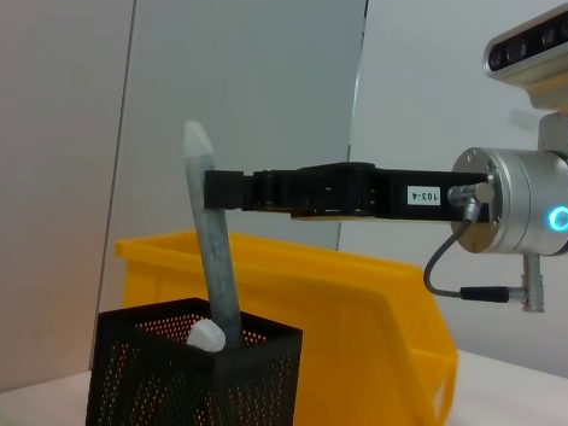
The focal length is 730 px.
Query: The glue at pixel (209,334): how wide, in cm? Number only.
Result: 1.5
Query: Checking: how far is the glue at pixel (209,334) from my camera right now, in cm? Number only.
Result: 31.0
